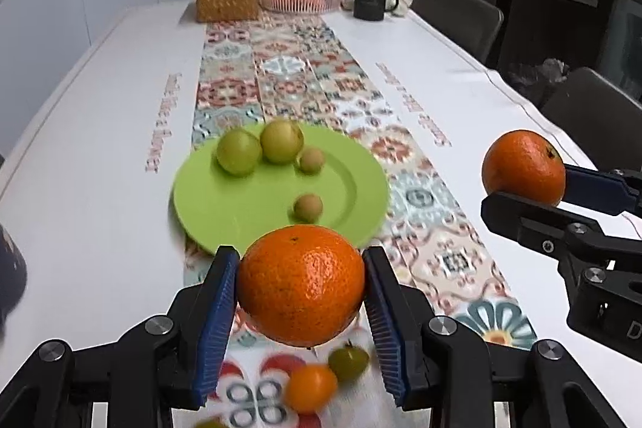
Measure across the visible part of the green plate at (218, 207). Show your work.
Physical span ≈ 21.6 cm
Edges: (172, 196), (387, 182)
Apparent span = √((387 − 172)² + (196 − 182)²) = 215 px
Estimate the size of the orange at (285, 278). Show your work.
Physical span ≈ 3.6 cm
Edges: (240, 264), (359, 303)
Apparent span = √((359 − 240)² + (303 − 264)²) = 125 px
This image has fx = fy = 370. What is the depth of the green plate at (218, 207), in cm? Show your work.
Distance = focal length × physical span ÷ apparent span = 370 × 21.6 ÷ 215 = 37.2 cm
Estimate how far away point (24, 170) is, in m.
0.402
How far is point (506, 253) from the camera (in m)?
0.324
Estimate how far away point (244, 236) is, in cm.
33.0
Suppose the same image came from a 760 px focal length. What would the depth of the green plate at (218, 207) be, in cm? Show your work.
Distance = focal length × physical span ÷ apparent span = 760 × 21.6 ÷ 215 = 76.4 cm
